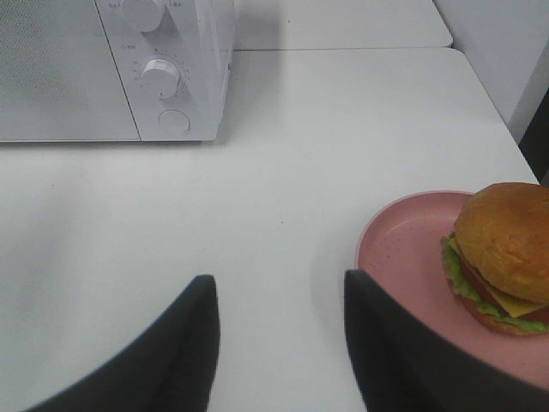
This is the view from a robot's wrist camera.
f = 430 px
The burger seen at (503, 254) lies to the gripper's right.
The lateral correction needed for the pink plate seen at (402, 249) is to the right.
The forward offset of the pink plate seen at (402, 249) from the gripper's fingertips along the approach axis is 26.3 centimetres.
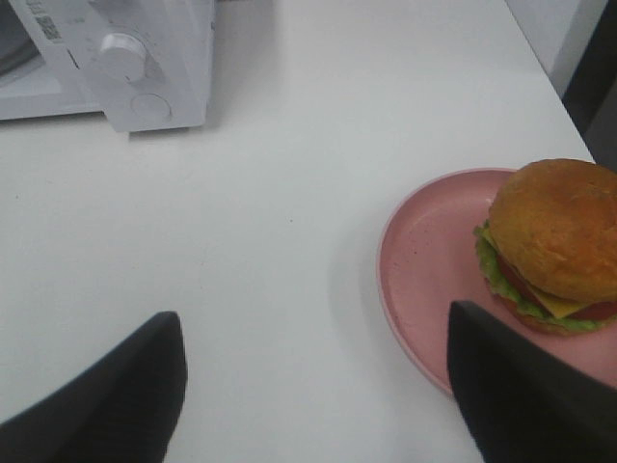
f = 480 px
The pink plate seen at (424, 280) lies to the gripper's right.
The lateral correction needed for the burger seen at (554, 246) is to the right.
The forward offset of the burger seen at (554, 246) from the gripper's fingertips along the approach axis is 16.9 centimetres.
